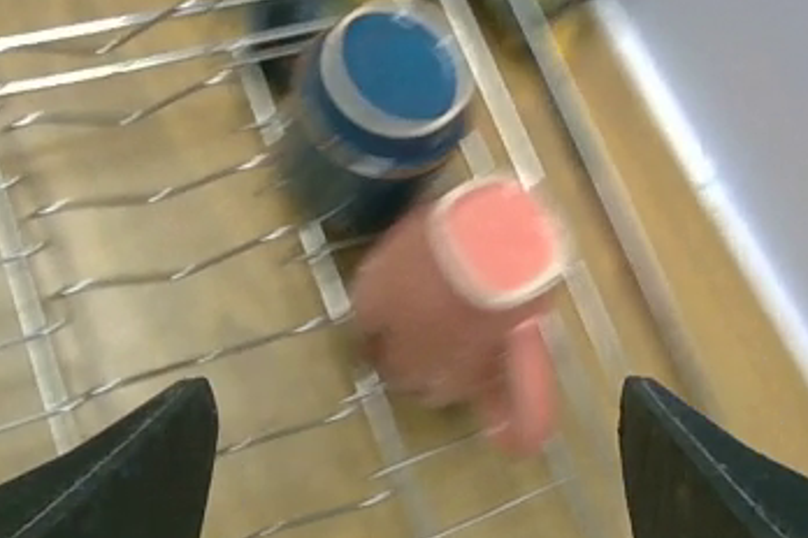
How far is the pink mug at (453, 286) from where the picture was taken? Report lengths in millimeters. About 283 mm.
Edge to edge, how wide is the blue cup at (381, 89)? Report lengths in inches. About 2.4 in.
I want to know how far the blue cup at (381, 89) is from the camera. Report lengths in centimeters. About 30.4 cm.
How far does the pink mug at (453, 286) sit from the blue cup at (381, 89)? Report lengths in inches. About 2.9 in.
